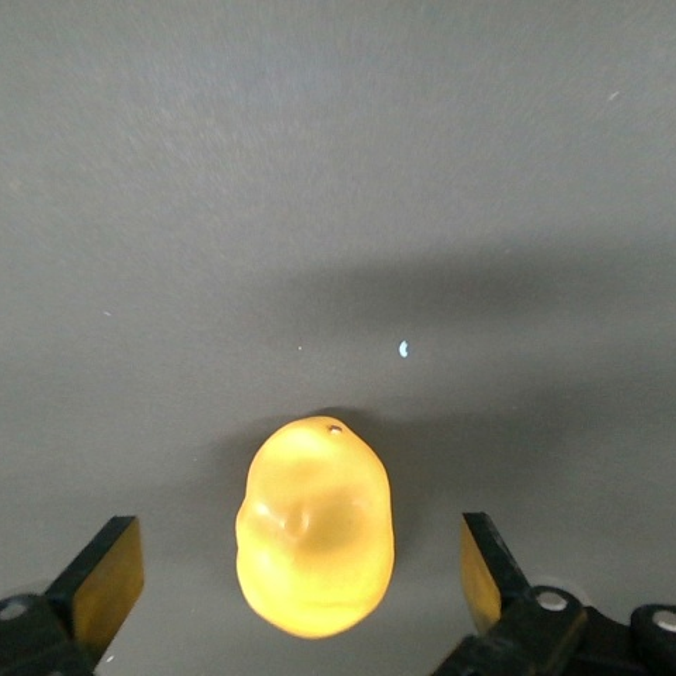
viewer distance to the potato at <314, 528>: 192mm
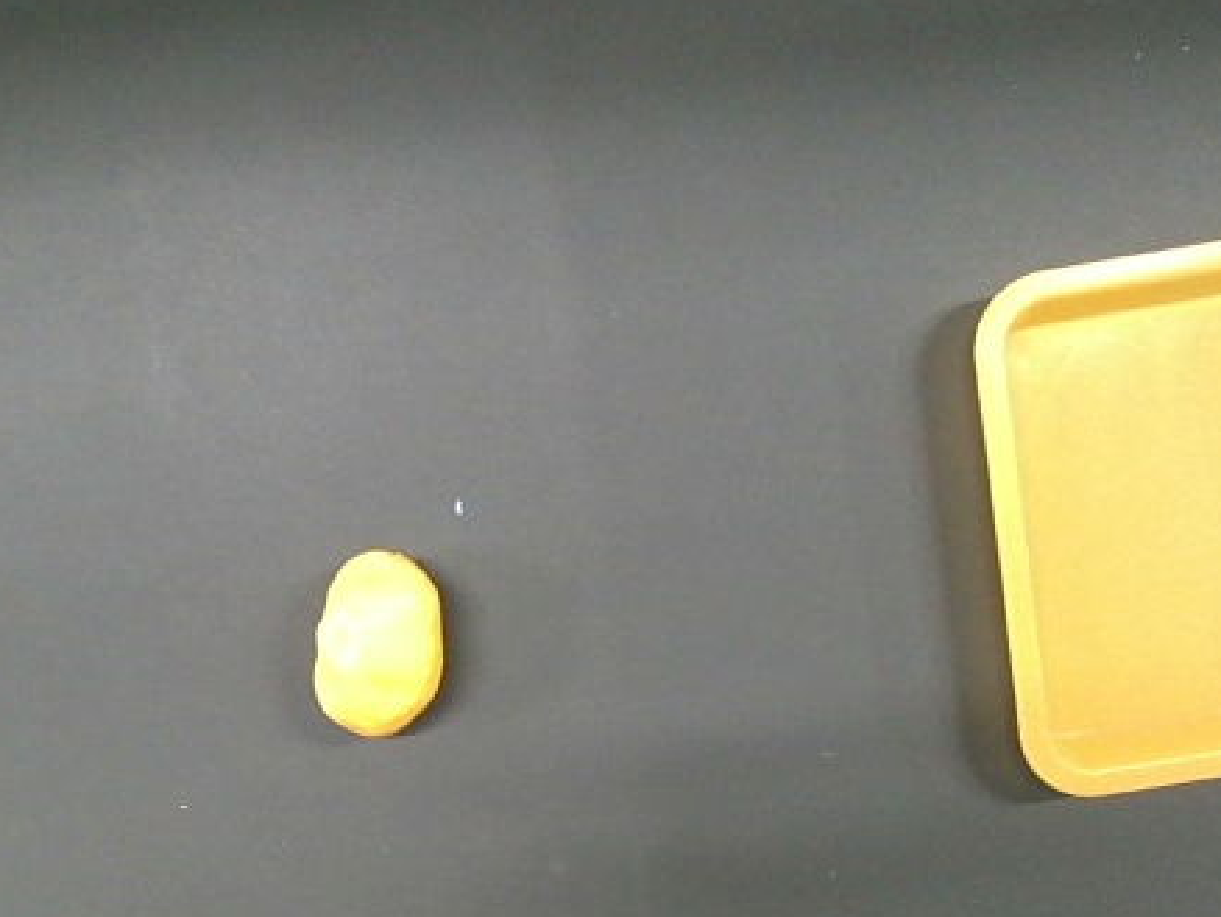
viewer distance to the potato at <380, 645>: 513mm
